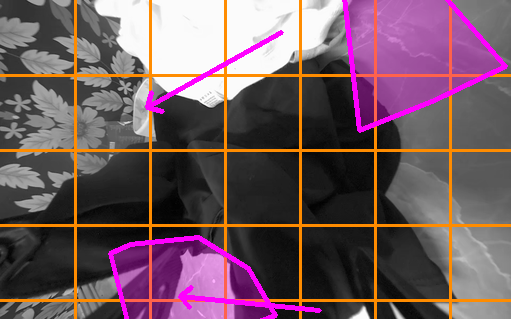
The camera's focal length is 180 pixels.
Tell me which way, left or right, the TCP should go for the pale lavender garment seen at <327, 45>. right
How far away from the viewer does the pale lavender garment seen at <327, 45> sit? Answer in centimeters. 16.8cm
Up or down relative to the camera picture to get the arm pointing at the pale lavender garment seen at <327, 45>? up
